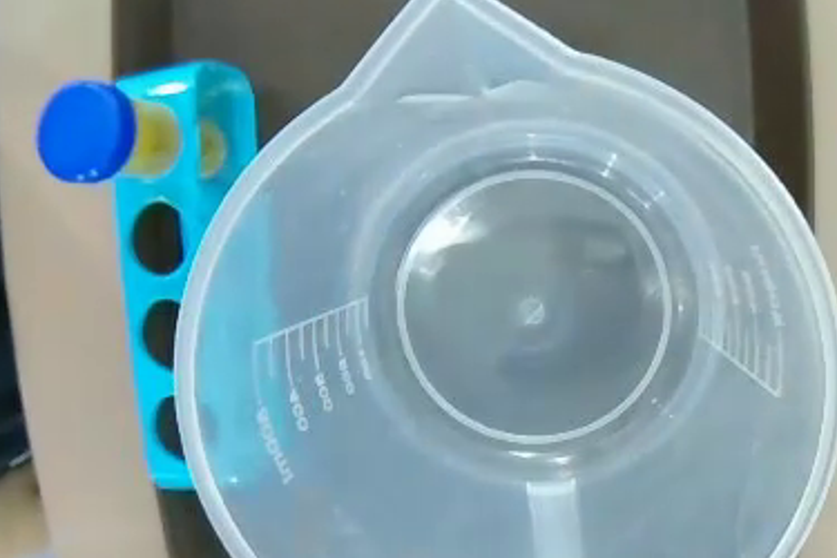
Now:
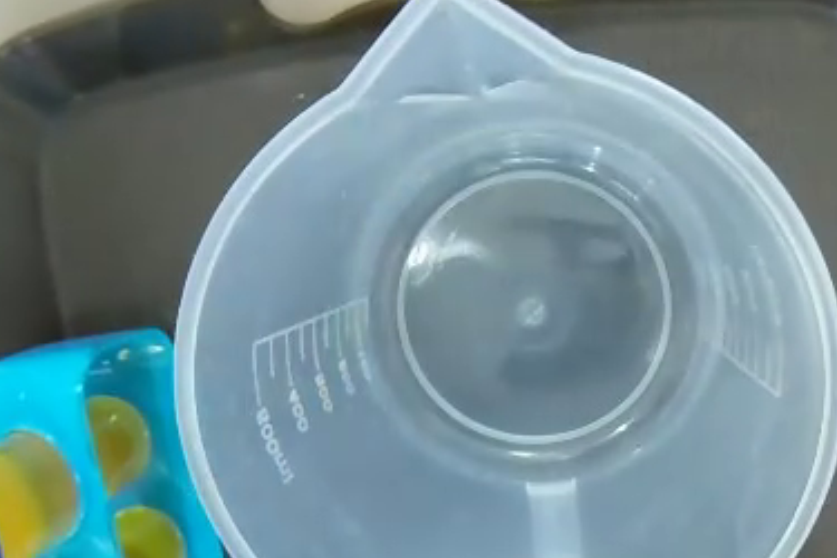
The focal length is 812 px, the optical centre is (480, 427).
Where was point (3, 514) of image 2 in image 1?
[144, 122]
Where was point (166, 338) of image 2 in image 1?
[251, 82]
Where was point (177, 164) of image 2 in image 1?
out of view
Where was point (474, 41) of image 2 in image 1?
on the gripper
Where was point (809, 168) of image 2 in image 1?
out of view
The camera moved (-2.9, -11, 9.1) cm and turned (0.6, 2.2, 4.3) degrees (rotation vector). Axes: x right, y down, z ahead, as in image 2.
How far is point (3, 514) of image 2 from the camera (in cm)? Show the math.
Match in image 1: (144, 122)
Lens distortion: too large to triangulate
Depth by eye ≈ 15.0 cm
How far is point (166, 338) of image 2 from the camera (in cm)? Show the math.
Match in image 1: (251, 82)
Lens distortion: too large to triangulate
Depth by eye ≈ 22.0 cm
